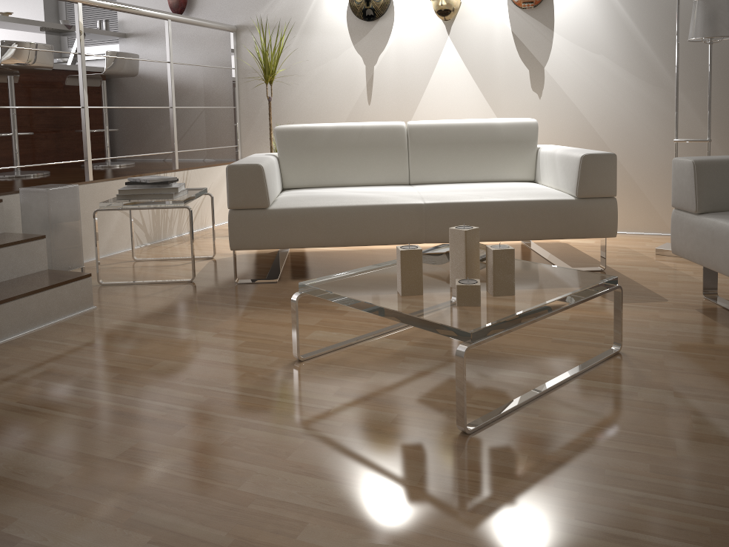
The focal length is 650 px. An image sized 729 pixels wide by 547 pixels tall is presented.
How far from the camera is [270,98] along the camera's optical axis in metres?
4.18

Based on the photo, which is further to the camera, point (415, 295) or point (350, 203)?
point (350, 203)

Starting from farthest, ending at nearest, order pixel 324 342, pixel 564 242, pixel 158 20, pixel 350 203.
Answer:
pixel 158 20 > pixel 564 242 > pixel 350 203 > pixel 324 342

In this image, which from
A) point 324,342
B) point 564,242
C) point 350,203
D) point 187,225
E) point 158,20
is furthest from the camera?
point 158,20

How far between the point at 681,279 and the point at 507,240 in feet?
2.64

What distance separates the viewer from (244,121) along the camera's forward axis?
16.2ft

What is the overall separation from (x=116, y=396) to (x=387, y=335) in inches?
35.8

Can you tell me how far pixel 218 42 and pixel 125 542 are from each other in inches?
169

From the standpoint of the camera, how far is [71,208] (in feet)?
10.3

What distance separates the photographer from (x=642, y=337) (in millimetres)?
2268

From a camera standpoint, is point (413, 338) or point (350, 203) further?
point (350, 203)

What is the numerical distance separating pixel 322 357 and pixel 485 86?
266 centimetres

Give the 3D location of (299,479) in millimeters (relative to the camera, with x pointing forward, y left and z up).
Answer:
(1482, 140, -437)

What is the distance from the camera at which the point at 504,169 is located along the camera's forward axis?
138 inches

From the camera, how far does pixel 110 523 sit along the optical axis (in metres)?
1.35

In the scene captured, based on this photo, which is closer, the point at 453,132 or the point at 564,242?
the point at 453,132

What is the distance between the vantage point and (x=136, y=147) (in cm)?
539

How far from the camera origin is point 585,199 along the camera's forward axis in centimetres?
295

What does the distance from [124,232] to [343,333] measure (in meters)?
2.12

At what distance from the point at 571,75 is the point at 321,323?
2.49 metres

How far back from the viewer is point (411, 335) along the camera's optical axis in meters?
2.35

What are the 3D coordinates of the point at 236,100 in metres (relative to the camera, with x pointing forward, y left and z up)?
(4.88, 0.99, 1.33)

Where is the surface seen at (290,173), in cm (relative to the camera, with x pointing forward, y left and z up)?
(346, 40, 53)
